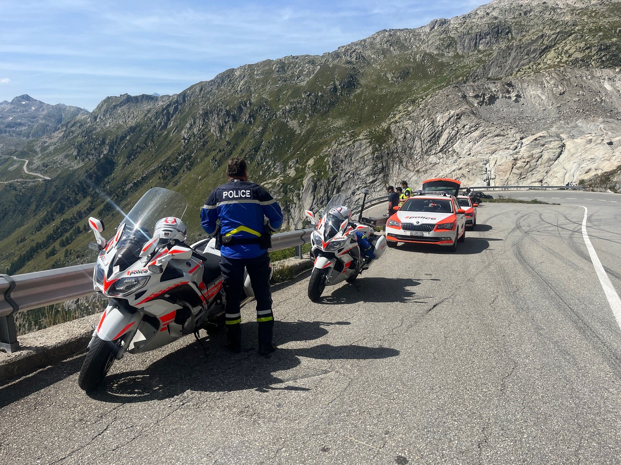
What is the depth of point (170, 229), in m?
4.309
